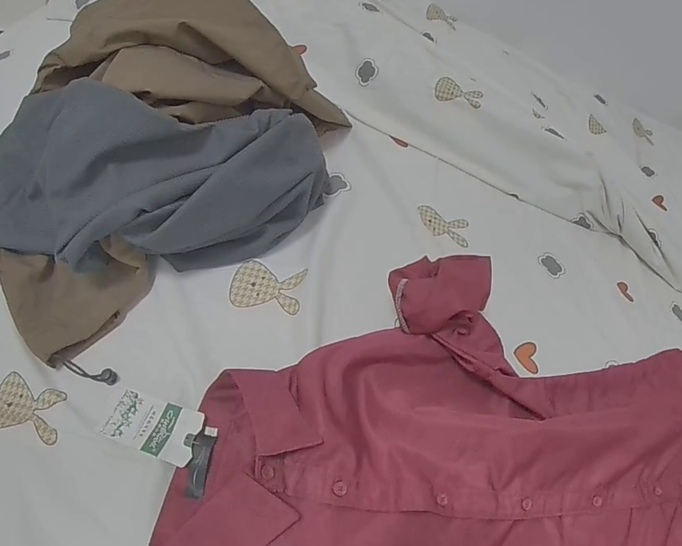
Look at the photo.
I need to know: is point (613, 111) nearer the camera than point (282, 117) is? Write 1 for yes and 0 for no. 0
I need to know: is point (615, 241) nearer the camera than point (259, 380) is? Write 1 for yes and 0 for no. 0
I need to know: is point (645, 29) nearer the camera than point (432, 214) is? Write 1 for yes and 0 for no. 0
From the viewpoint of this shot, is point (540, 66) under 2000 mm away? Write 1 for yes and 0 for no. 1
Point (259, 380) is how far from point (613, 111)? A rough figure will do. About 1033 mm
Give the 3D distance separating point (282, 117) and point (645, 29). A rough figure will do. About 972 mm
